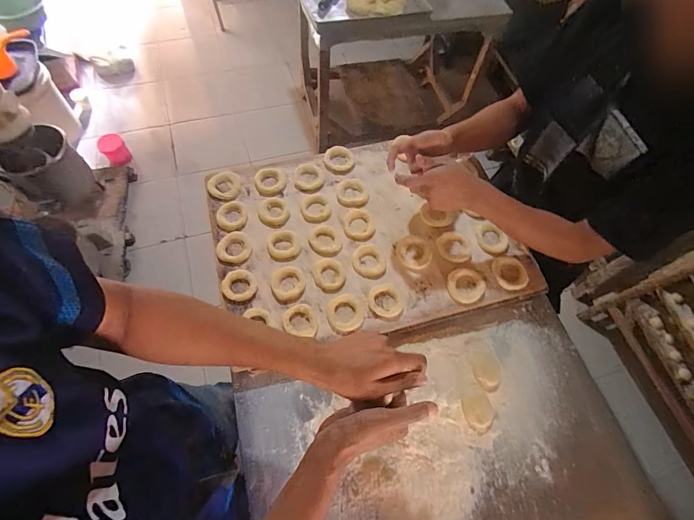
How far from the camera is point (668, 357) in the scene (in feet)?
4.279

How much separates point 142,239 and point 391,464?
1644 mm

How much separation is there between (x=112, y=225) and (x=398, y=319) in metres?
1.637

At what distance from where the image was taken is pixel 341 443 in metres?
0.417

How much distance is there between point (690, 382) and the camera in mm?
1249

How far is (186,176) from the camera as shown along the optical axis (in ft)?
5.983

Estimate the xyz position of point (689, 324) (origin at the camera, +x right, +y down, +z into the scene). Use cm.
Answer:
(120.7, 22.8, 124.3)

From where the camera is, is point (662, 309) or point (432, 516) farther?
point (662, 309)

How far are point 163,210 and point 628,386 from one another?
2.338 m

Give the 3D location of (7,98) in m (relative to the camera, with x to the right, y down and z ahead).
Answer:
(-1.125, -0.535, 1.168)

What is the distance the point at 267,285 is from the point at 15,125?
1.238m

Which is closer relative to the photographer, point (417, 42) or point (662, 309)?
point (662, 309)

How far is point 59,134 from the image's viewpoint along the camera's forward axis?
144.4 centimetres

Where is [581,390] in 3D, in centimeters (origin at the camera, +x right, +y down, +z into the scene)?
(43.3, 24.1, 65.3)

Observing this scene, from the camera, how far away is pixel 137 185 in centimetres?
179.3

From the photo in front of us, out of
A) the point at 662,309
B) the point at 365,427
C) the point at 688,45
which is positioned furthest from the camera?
the point at 662,309

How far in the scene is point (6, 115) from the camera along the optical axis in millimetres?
1166

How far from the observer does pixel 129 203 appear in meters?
1.770

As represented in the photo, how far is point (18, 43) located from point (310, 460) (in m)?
2.283

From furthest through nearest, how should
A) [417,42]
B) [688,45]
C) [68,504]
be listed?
1. [417,42]
2. [688,45]
3. [68,504]

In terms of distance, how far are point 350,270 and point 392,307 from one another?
0.347 feet

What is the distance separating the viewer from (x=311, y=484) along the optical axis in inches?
15.84

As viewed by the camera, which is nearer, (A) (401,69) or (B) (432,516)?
(B) (432,516)
